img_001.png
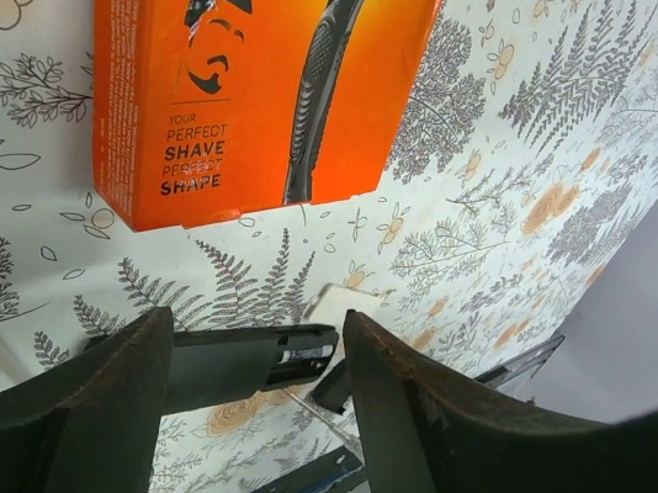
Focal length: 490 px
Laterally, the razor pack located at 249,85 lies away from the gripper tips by 0.002 m to the left.
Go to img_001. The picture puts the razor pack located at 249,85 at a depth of 0.126 m.
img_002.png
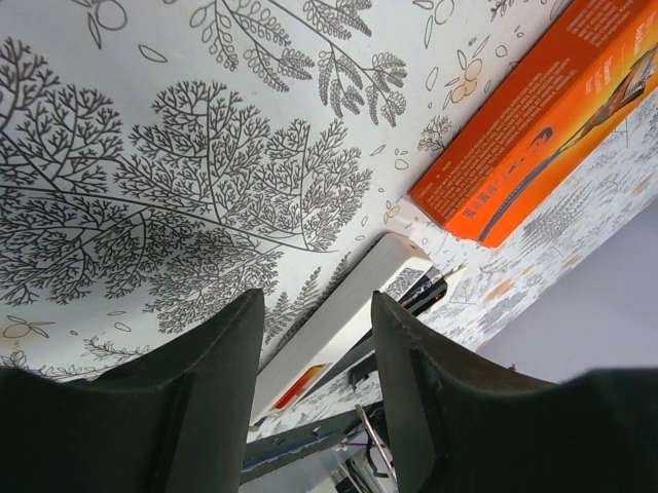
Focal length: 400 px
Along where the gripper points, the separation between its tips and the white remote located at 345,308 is 0.034 m.
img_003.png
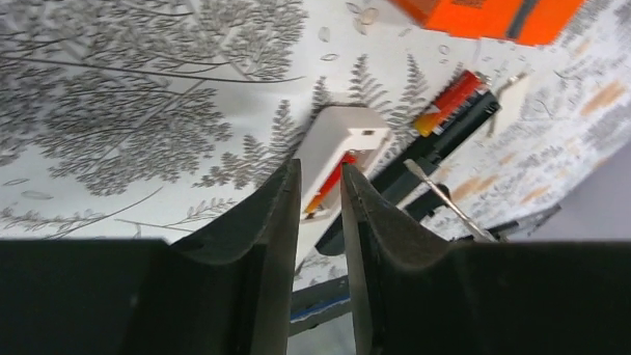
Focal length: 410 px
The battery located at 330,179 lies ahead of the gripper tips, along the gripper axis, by 0.016 m.
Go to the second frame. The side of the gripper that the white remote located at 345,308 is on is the right.
